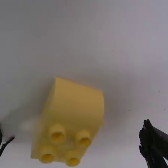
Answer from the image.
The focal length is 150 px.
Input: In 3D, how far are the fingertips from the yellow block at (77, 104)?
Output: About 2.7 centimeters straight-line.
